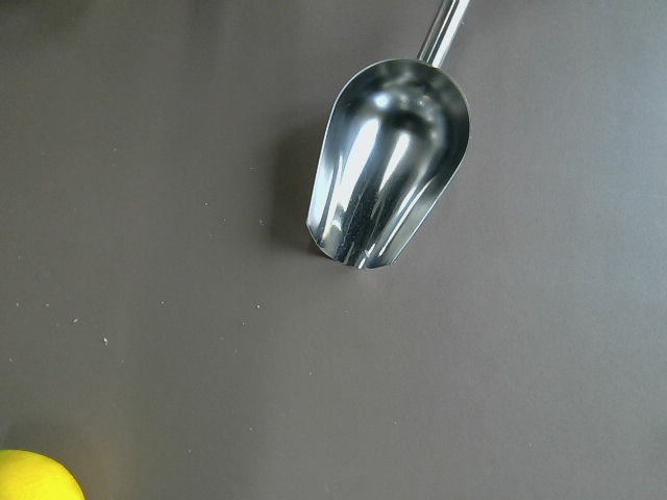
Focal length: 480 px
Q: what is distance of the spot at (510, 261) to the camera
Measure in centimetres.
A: About 36.4 cm
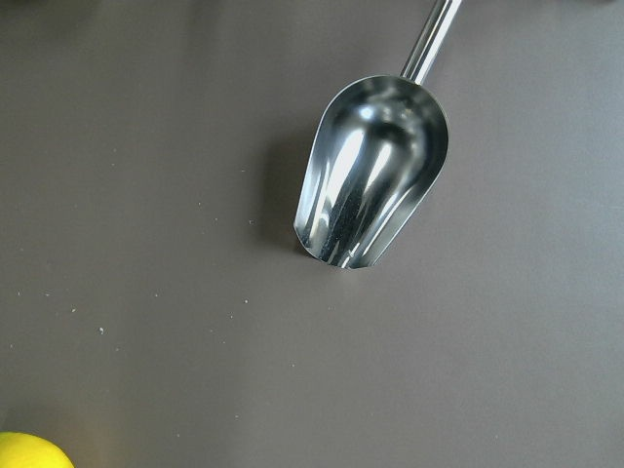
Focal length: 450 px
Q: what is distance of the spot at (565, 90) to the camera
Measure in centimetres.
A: About 38.7 cm
